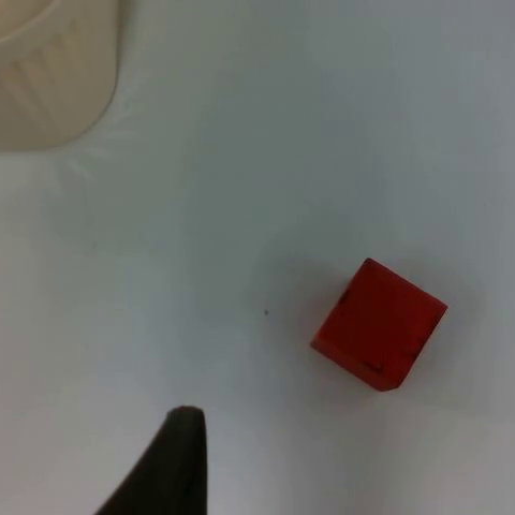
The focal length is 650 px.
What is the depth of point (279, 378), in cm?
38.6
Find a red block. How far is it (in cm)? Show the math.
Pixel: (380, 322)
Endpoints: (338, 301), (419, 352)
Size in pixels = sqrt((419 - 338)^2 + (352 - 301)^2) = 96 px
Physical size ≈ 4.8 cm
Distance = focal length * physical size / size in pixels = 650 * 4.8 / 96 = 32.5 cm
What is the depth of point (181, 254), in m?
0.41
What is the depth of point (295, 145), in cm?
42.1
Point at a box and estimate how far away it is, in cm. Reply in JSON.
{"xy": [10, 75], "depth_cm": 31.7}
